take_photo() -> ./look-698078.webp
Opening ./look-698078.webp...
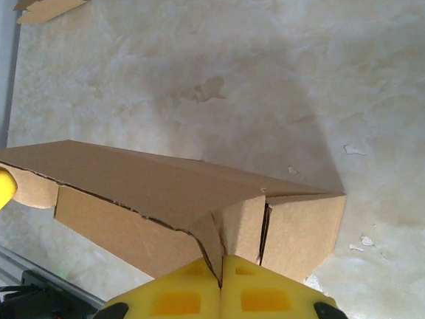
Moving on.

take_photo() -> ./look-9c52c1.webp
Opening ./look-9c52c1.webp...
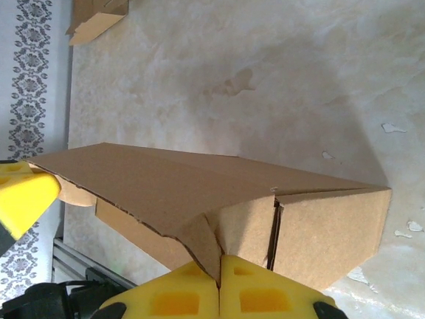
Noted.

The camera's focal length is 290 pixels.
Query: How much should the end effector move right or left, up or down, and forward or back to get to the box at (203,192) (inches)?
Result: Left by 0.2 inches, up by 0.7 inches and forward by 0.7 inches.
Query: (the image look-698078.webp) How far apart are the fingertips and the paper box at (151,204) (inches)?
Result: 1.2 inches.
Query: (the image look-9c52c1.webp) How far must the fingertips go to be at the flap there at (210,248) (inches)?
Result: 0.7 inches.
